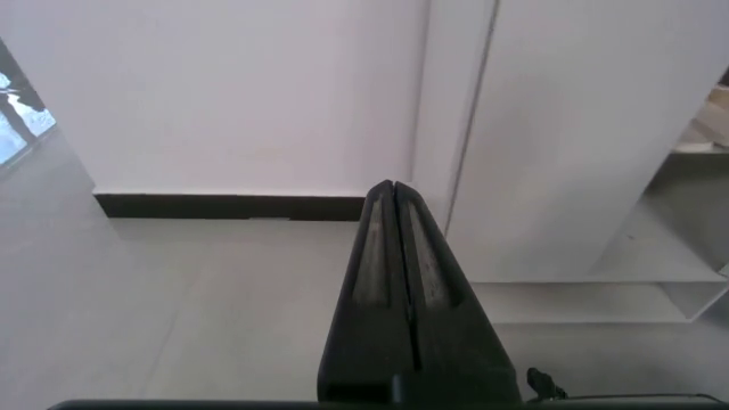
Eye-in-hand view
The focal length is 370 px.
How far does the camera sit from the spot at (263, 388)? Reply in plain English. The spot at (263, 388) appears at a camera distance of 51.9 cm.
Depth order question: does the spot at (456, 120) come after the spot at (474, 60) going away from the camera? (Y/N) Y
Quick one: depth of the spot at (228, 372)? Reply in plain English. Measured from the camera, the spot at (228, 372) is 53.2 cm away.
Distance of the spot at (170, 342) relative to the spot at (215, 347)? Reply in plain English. Taking depth into account, the spot at (215, 347) and the spot at (170, 342) are 7.1 cm apart.
